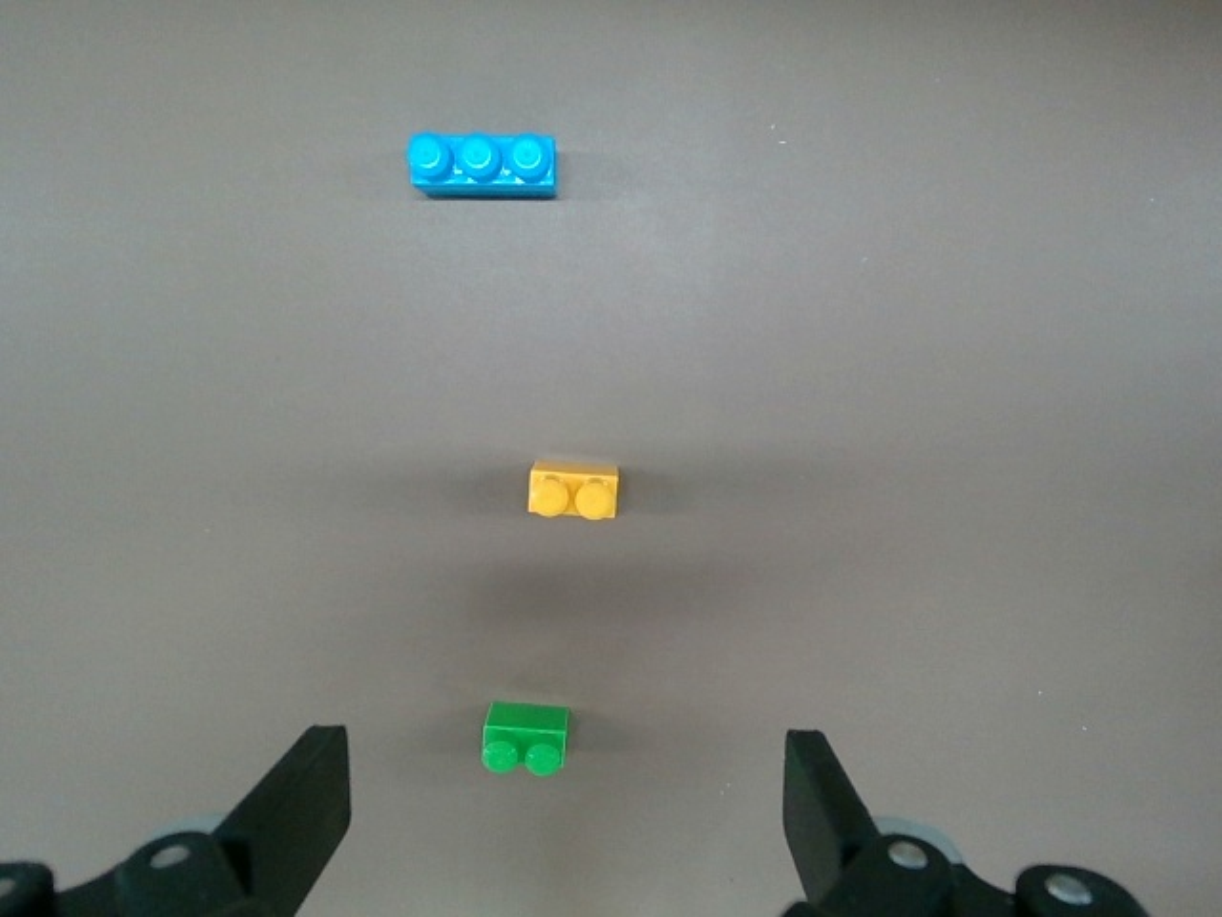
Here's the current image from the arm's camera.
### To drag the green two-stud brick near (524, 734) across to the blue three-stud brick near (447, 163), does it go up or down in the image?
up

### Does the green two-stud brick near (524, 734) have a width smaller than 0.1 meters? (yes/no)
Yes

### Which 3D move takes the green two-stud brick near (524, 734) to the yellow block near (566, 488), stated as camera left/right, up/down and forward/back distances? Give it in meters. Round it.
right 0.04, up 0.19, back 0.04

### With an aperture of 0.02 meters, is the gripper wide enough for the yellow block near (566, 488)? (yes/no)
No

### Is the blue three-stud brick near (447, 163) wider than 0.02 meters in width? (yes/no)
Yes

